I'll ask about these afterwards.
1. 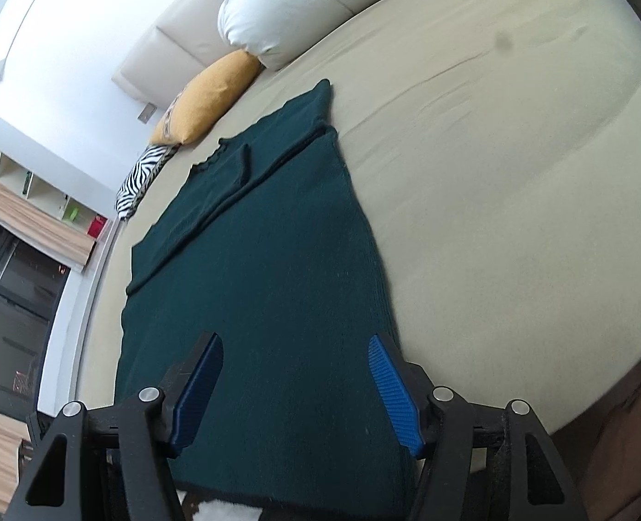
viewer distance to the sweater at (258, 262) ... 28.4 cm
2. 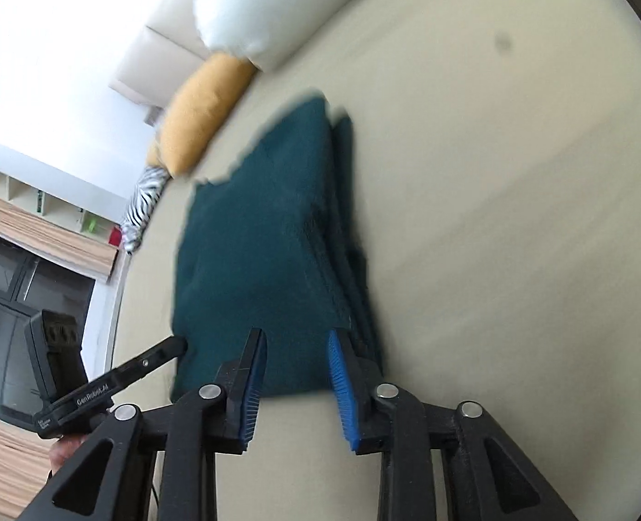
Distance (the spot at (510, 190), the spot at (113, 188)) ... 254.1 cm
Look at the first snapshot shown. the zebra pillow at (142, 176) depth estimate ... 89.5 cm
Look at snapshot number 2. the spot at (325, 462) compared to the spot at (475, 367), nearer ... the spot at (475, 367)
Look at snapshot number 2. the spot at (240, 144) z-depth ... 40.6 cm
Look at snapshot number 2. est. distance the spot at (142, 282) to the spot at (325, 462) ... 67.2 cm
